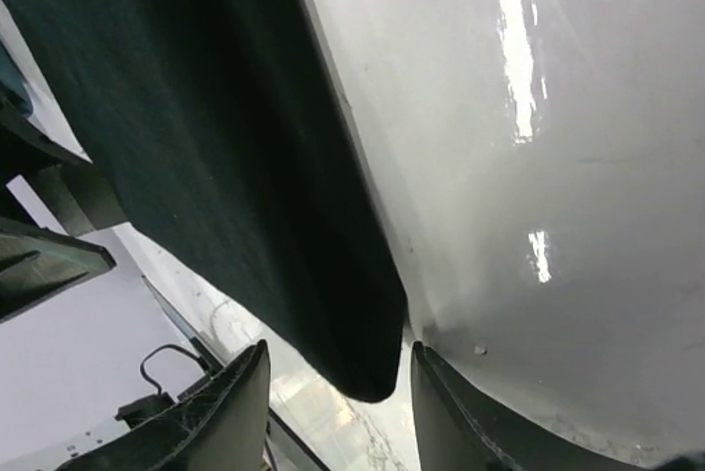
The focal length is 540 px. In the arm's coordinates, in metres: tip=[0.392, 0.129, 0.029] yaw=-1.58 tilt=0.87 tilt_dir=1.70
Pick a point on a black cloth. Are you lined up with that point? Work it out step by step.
Black cloth: pixel (176, 54)
Spot straight below the gripper: (348, 350)
Gap right in the picture ~ -0.053 m
Gap up in the picture ~ 0.067 m
Picture right, in the arm's axes = (cos(yaw), sin(yaw)) = (cos(-1.58), sin(-1.58)) = (-0.009, -1.000)
Picture up, in the arm's axes = (-sin(yaw), cos(yaw)) = (1.000, -0.009)
Move = gap right * picture right + gap up * picture up = -0.053 * (-0.009, -1.000) + 0.067 * (1.000, -0.009) = (0.067, 0.052) m
Target = tip + move = (0.392, 0.129) + (0.067, 0.052) = (0.459, 0.181) m
Length of the move = sqrt(0.067**2 + 0.052**2) = 0.085 m
Lined up (within 0.02 m)? 0.085 >= 0.02, so no
